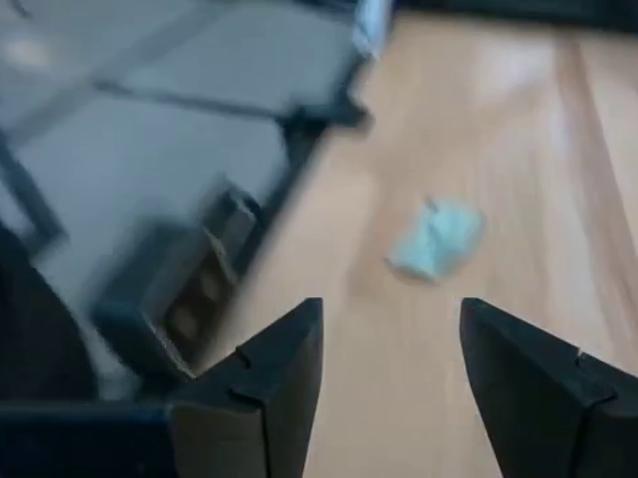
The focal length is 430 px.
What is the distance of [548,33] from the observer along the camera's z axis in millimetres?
418

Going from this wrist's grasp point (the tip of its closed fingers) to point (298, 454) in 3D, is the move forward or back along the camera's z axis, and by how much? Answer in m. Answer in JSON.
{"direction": "back", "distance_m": 0.027}

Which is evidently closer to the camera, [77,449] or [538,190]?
[77,449]

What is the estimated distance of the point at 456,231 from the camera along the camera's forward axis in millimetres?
229

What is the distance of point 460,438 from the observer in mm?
156

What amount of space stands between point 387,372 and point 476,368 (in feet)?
0.292

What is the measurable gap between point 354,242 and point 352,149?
0.286 ft

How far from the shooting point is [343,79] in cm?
36.6

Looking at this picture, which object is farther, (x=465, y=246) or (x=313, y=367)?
(x=465, y=246)

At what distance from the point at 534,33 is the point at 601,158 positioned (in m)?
0.219

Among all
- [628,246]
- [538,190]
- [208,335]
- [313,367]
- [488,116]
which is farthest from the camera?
[488,116]

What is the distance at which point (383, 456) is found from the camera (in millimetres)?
155

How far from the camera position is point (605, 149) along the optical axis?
277 mm

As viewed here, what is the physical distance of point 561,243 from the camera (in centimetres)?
22.0

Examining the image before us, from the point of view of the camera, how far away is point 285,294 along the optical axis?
209mm

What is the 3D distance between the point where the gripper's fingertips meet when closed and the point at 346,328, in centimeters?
8.8

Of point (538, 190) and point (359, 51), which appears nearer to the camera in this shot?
point (538, 190)

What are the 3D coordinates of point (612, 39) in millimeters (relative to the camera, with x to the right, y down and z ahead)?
(292, -200, 404)

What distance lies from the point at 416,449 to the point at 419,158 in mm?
183

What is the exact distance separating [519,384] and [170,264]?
0.120 metres

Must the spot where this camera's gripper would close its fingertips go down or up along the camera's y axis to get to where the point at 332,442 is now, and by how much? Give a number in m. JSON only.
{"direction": "down", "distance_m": 0.057}

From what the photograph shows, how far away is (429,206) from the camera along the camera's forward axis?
246mm

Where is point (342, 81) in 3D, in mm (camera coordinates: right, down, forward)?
(20, -133, 362)

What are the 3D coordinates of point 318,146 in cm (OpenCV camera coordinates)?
(0.0, -6.3, 29.6)

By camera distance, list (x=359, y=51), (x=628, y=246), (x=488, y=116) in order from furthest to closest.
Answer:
(x=359, y=51)
(x=488, y=116)
(x=628, y=246)

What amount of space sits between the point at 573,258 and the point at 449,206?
0.232ft

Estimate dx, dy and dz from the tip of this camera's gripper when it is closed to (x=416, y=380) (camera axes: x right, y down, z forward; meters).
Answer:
(0.022, 0.039, 0.066)
